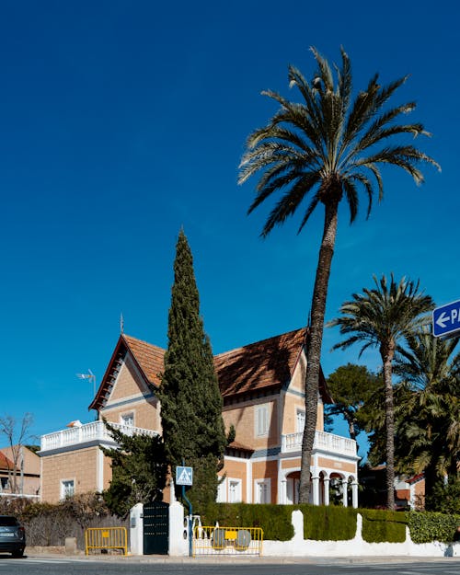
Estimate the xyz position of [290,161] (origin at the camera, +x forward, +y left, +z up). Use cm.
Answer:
(3119, -254, 530)

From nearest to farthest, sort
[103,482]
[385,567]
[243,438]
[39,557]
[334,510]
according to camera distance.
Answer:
[385,567] → [39,557] → [334,510] → [103,482] → [243,438]

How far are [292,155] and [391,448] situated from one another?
15.8m

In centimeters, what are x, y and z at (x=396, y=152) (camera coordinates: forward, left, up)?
(3055, -684, 557)

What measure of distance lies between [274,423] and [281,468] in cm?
235

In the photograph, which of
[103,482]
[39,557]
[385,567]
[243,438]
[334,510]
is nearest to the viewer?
[385,567]

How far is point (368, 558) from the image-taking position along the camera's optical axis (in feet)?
88.7

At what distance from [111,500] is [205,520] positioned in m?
3.85

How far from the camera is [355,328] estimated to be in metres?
38.8

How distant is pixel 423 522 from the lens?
34.3 metres

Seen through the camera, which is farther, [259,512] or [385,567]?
[259,512]

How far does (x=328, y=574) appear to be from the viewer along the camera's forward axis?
15.3m

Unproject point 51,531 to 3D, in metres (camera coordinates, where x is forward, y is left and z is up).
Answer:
(30.69, 7.37, -10.10)

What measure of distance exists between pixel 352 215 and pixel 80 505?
17.3 metres

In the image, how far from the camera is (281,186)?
32188mm

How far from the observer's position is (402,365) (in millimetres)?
44188

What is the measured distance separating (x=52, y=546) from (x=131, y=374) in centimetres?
1201

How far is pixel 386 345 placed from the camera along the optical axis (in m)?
38.4

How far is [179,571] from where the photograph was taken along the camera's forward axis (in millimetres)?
15352

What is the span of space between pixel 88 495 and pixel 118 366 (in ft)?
40.6

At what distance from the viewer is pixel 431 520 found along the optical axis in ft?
115

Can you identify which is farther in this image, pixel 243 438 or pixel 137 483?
pixel 243 438

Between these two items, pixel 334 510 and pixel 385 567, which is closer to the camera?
pixel 385 567
